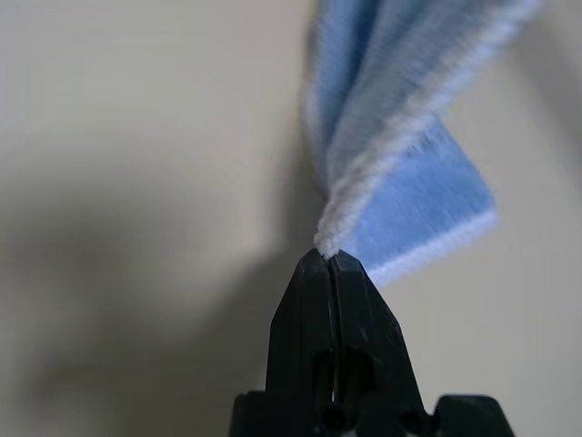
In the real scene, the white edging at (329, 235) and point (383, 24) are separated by 0.094 m, point to point.
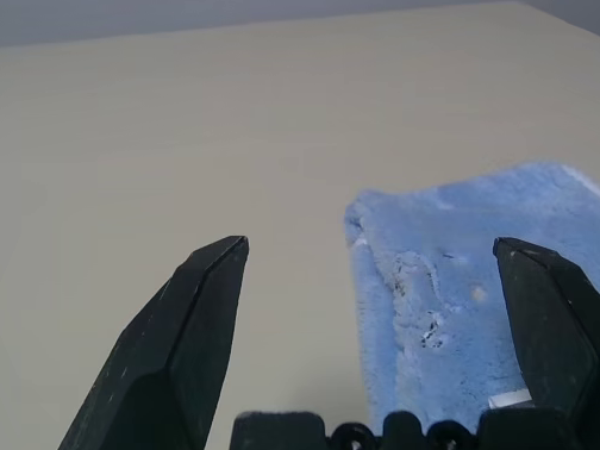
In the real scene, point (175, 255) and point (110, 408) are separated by 0.213 m, point to point.
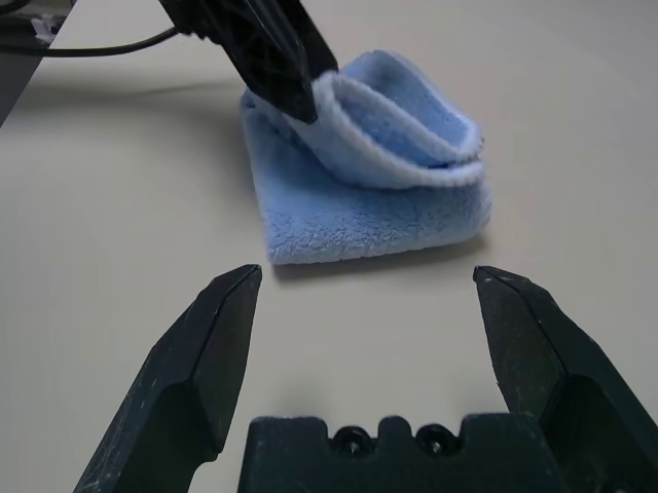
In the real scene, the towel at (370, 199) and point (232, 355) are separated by 0.154 m, point to point.
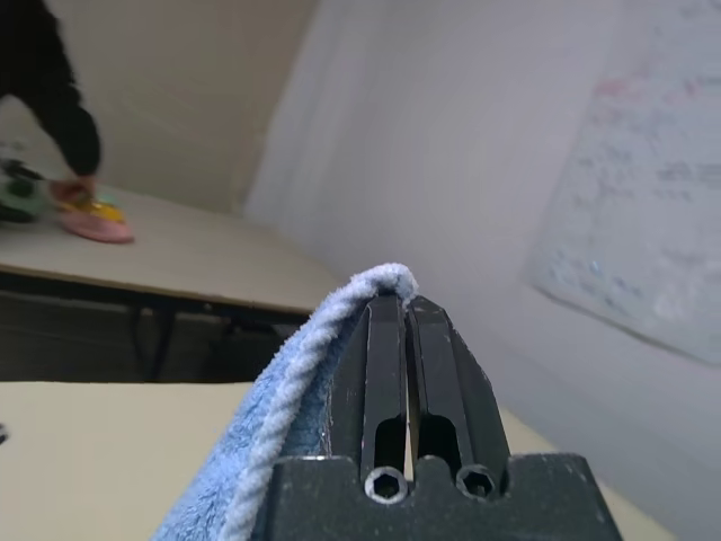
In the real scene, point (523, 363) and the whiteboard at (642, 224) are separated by 0.379 m, point to point.
